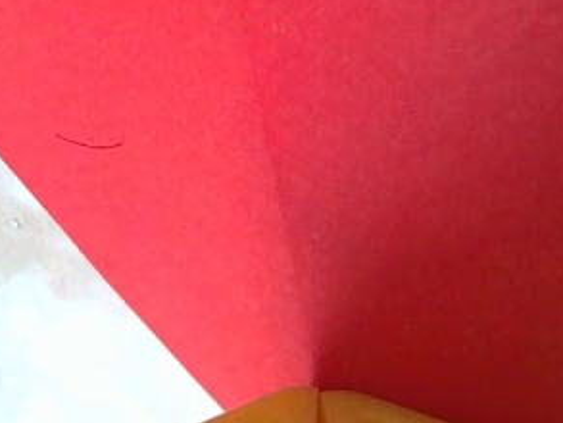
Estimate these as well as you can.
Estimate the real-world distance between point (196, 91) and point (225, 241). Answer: Roughly 0.018m
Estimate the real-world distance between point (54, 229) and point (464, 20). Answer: Roughly 0.073m
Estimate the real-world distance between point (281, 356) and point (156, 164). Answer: Roughly 0.028m
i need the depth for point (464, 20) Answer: Roughly 0.063m
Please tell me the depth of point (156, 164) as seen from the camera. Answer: Roughly 0.094m
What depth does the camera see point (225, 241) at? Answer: Roughly 0.091m
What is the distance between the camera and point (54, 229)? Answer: Roughly 0.113m
